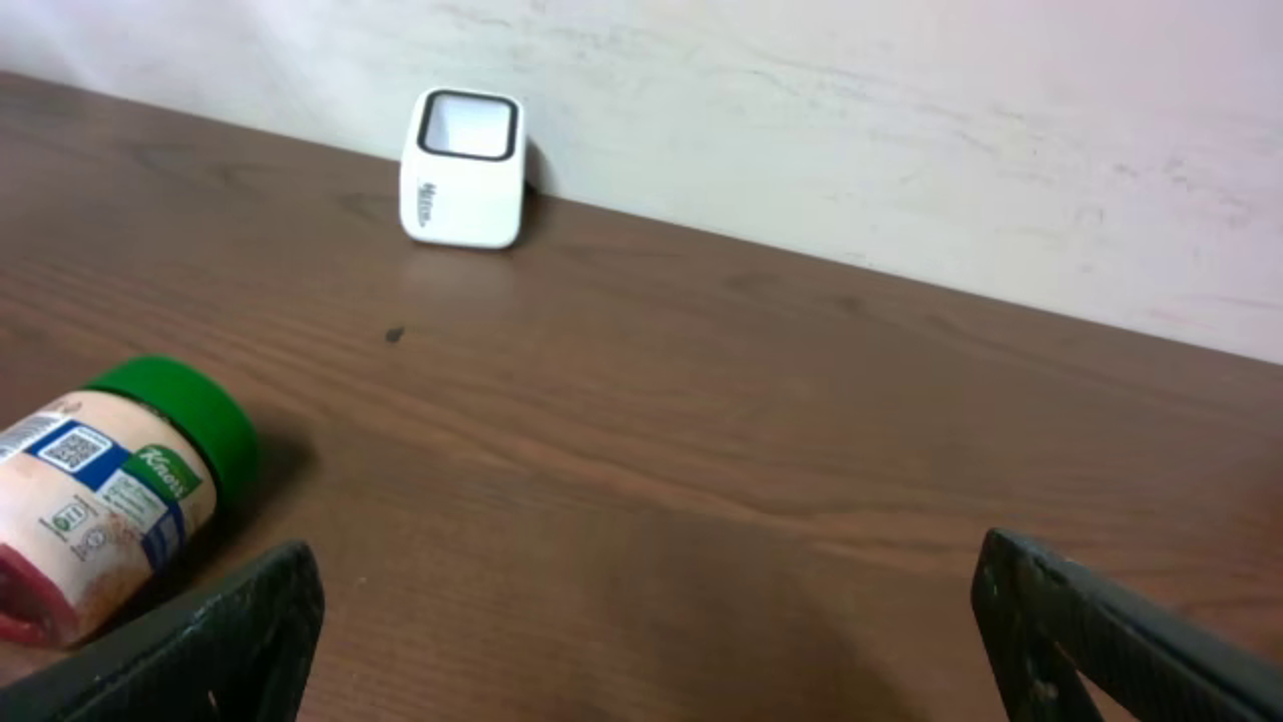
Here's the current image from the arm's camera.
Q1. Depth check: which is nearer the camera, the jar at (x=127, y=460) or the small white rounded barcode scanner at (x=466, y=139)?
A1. Should be the jar.

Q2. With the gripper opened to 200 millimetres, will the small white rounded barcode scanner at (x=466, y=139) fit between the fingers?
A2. Yes

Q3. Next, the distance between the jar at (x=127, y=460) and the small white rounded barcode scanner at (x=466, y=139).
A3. It comes to 0.349 metres.

